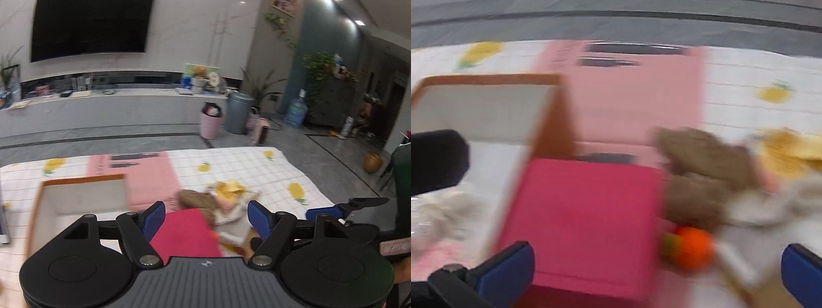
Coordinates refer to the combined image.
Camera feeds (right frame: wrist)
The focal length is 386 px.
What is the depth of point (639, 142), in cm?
49.8
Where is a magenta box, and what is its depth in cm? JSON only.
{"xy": [588, 231], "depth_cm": 27.9}
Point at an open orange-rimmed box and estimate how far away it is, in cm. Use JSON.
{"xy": [481, 112], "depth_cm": 45.8}
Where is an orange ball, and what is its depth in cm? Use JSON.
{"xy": [693, 246], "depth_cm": 36.1}
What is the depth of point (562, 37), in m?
1.46
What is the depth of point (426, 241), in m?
0.36
